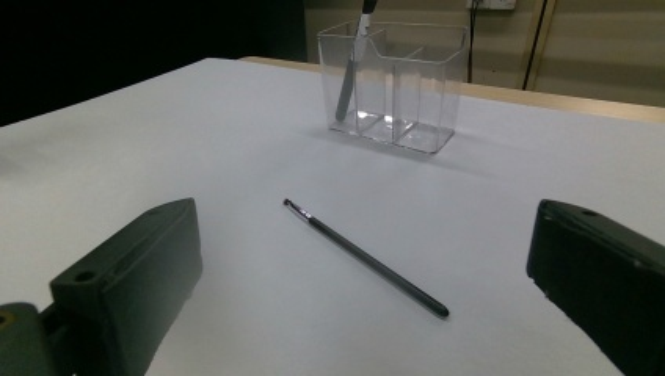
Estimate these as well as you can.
the depth at the surface at column 85, row 137? In millimetres, please. Number only.
425
the depth at the brush at column 364, row 256? In millimetres, please. Number only.
220
the depth at the surface at column 250, row 262? In millimetres, please. Number only.
229
the depth at the surface at column 105, row 359? In millimetres, please. Number only.
58
the depth at the surface at column 286, row 262? In millimetres, please. Number only.
225
